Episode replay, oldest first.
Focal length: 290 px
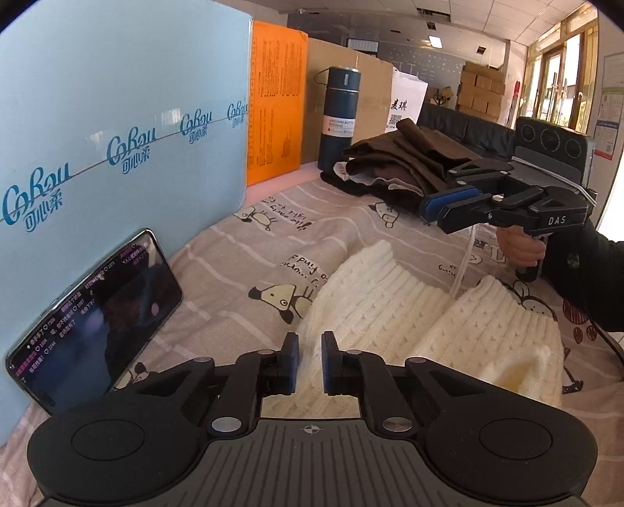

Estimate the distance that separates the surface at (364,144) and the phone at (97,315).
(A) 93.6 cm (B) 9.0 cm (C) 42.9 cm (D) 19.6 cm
(C) 42.9 cm
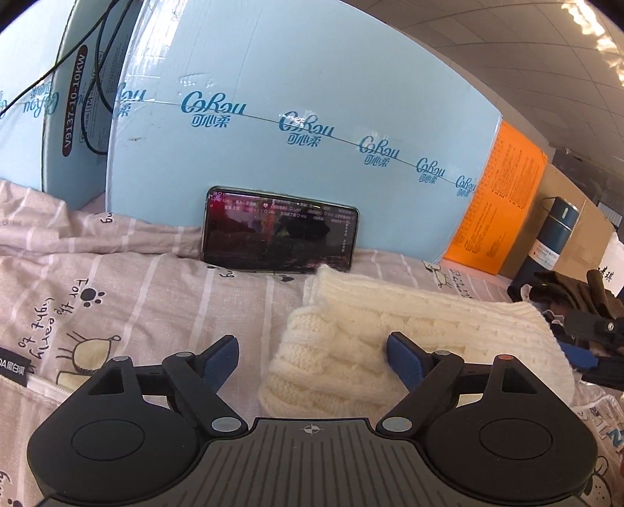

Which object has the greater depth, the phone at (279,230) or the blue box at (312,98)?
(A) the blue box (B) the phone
(B) the phone
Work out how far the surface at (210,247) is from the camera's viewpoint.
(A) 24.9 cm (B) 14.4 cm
(A) 24.9 cm
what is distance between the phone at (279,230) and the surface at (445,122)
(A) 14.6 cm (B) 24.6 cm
(B) 24.6 cm
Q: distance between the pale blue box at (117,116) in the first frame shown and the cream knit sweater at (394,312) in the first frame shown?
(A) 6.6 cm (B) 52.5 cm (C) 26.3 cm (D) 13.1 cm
(C) 26.3 cm
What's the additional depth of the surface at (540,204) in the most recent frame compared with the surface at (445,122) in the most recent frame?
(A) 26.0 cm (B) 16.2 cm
(B) 16.2 cm
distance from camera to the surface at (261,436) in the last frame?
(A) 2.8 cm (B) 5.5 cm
(B) 5.5 cm
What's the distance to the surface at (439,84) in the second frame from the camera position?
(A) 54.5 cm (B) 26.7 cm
(B) 26.7 cm
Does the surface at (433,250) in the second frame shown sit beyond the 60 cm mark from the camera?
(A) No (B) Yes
(A) No
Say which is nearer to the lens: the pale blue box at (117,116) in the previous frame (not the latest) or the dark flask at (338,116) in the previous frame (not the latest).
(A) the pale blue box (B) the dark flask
(A) the pale blue box
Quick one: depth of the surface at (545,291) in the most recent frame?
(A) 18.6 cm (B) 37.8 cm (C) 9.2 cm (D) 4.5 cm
(B) 37.8 cm
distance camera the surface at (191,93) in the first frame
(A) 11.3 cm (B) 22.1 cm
(B) 22.1 cm
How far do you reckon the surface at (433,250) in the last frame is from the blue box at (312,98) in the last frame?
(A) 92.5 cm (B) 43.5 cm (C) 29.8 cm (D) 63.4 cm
(C) 29.8 cm
